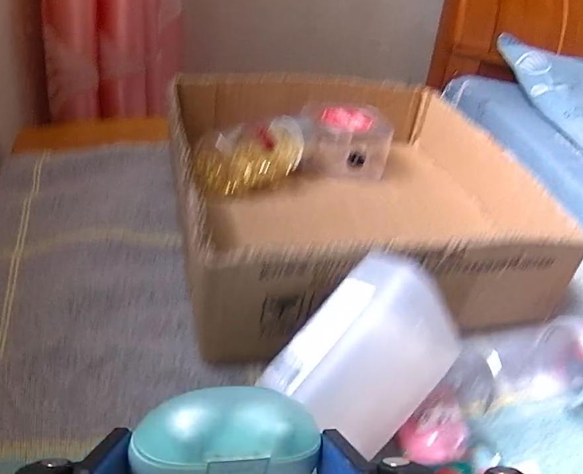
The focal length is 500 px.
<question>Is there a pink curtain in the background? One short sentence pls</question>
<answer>Yes, a pink curtain hangs at the upper left.</answer>
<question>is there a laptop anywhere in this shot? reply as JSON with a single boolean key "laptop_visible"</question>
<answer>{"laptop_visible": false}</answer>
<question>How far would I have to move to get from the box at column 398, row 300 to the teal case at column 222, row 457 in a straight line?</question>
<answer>about 10.6 centimeters</answer>
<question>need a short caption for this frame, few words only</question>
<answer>Teal case near an open cardboard box</answer>
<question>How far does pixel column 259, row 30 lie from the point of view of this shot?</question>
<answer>about 122.1 centimeters</answer>
